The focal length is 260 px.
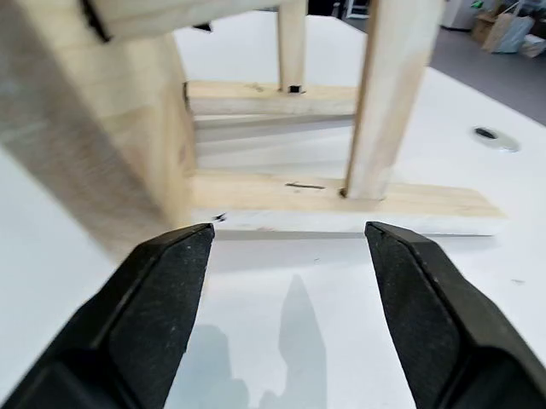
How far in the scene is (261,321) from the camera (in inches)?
5.84

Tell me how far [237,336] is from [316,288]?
2.15 inches

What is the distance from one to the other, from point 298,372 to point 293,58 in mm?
286

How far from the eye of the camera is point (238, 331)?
144 mm

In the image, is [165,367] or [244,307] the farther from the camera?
[244,307]

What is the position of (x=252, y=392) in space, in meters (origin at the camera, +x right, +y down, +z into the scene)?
(-0.014, 0.085, 0.125)

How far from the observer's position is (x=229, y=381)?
0.128m

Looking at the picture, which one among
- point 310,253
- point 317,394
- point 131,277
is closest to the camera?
point 131,277

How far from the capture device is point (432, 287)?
0.198 ft

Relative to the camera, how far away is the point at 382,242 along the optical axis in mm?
88

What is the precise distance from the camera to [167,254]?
7.0cm

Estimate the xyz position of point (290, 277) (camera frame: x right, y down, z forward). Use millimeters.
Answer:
(5, 39, 166)

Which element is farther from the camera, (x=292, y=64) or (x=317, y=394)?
(x=292, y=64)

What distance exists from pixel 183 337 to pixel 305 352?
0.082 meters

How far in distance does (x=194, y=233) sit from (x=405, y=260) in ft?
0.214

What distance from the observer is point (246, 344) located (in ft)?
0.459

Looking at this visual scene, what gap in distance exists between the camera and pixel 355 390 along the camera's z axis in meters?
0.128

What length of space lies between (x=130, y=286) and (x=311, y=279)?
12.3cm

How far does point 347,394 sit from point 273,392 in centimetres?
3.6

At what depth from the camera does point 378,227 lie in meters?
0.095

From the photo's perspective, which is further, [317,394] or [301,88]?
[301,88]

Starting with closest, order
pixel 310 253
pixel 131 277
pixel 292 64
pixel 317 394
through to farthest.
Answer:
pixel 131 277
pixel 317 394
pixel 310 253
pixel 292 64

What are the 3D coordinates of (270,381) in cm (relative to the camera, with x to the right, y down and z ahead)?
(-0.6, 8.2, 12.9)
